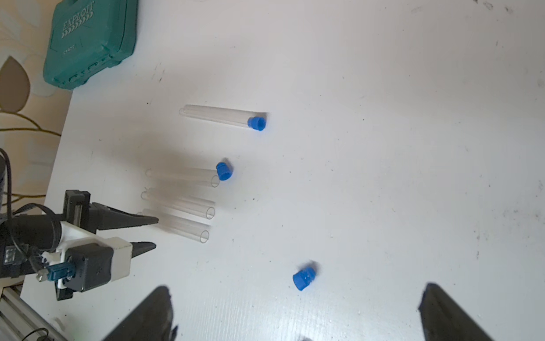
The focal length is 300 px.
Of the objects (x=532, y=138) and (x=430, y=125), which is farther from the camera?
(x=430, y=125)

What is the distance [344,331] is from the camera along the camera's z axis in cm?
29.4

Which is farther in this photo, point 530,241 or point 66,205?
point 66,205

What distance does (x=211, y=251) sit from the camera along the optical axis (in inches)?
15.69

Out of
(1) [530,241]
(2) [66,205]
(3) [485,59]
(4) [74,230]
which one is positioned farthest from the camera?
(2) [66,205]

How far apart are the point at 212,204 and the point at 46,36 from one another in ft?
1.978

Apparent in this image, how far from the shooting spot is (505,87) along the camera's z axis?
0.236m

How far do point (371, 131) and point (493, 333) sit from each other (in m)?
0.181

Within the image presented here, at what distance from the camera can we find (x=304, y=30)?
0.358 metres

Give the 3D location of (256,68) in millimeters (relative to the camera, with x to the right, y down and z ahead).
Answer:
(-20, -131, 393)

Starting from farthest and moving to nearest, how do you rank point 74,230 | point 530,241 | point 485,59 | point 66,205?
point 66,205 > point 74,230 > point 485,59 > point 530,241

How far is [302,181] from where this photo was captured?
336 mm

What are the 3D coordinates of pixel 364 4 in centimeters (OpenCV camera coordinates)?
(10.7, -17.8, 31.7)

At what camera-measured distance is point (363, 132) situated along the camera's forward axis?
303mm

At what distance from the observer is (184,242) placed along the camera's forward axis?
427 millimetres

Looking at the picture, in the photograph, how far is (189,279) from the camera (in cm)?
41.3

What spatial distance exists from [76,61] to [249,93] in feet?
1.353

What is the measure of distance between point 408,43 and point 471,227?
0.568 ft

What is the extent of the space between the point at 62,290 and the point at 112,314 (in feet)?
0.662

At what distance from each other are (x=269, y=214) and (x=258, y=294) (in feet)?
0.274

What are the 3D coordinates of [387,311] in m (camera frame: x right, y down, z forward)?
(0.105, 0.117, 0.274)

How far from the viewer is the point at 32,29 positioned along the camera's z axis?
65.2 centimetres

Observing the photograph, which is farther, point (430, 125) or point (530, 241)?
point (430, 125)
